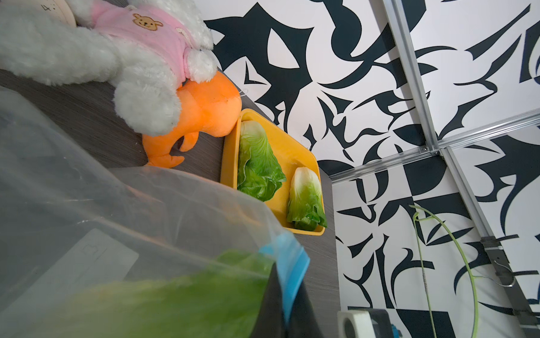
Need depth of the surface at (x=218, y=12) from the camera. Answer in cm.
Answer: The surface at (x=218, y=12) sits 43.7 centimeters from the camera.
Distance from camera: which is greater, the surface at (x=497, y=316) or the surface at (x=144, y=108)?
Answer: Comparing how far the surface at (x=497, y=316) and the surface at (x=144, y=108) are from the camera, the farther is the surface at (x=497, y=316).
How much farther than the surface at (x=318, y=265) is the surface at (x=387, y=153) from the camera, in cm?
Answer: The depth of the surface at (x=387, y=153) exceeds that of the surface at (x=318, y=265) by 13.4 centimeters.
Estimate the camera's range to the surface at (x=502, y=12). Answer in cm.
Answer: The z-distance from the camera to the surface at (x=502, y=12) is 37.4 centimeters.
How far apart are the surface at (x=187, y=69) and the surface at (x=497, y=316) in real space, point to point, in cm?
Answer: The distance from the surface at (x=187, y=69) to the surface at (x=497, y=316) is 86.2 centimeters.
